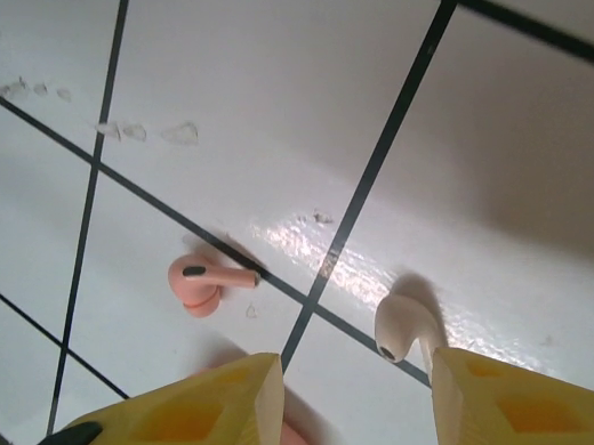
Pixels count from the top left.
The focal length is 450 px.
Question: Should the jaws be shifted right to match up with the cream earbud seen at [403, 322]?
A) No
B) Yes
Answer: B

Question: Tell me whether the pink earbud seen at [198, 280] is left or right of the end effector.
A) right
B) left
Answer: B

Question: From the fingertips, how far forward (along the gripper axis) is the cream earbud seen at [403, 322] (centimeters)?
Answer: 3.2 cm.

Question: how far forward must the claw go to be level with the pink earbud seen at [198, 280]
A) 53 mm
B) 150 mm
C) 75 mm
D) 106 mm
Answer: A

